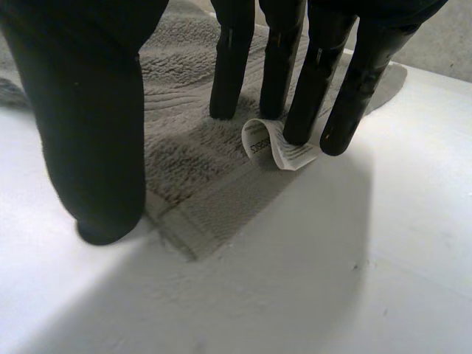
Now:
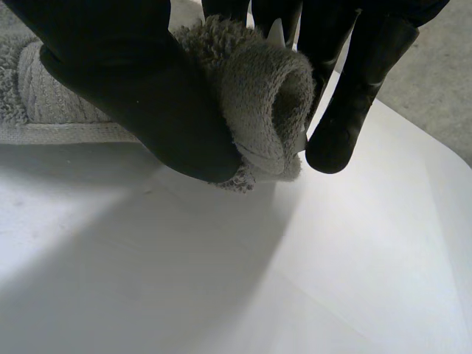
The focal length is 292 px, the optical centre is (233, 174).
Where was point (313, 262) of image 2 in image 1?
out of view
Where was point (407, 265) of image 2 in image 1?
out of view
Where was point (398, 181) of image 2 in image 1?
out of view
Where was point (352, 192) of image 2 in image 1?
out of view
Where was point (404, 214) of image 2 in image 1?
out of view
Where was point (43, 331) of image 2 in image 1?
out of view
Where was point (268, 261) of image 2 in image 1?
out of view
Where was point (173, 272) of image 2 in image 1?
out of view
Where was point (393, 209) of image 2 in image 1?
out of view
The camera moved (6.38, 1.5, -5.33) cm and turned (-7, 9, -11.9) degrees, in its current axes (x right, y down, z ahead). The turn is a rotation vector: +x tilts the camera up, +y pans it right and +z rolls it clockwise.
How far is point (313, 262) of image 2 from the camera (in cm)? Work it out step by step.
Match in image 1: out of view, so can't triangulate
Depth by eye ≈ 17.4 cm
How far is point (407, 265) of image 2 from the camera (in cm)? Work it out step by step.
Match in image 1: out of view, so can't triangulate
Depth by eye ≈ 21.6 cm
